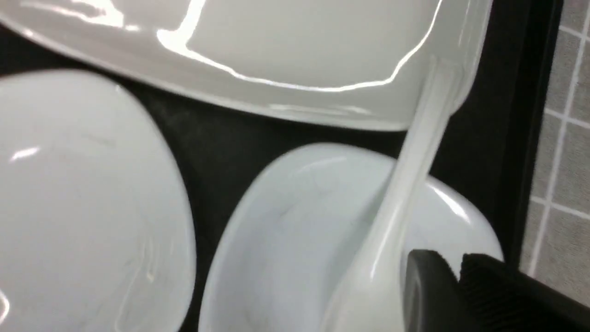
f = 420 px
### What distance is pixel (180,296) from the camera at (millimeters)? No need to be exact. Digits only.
170

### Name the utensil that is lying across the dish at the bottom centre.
A white spoon

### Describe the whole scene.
Several glossy white dishes sit on a dark surface, and a white spoon rests across two of them. Black gripper fingers reach in at the bottom right, and a grey tiled surface with pale lines runs along the right edge.

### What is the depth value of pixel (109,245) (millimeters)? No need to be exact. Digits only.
191

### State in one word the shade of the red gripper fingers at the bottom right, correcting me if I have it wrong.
Black

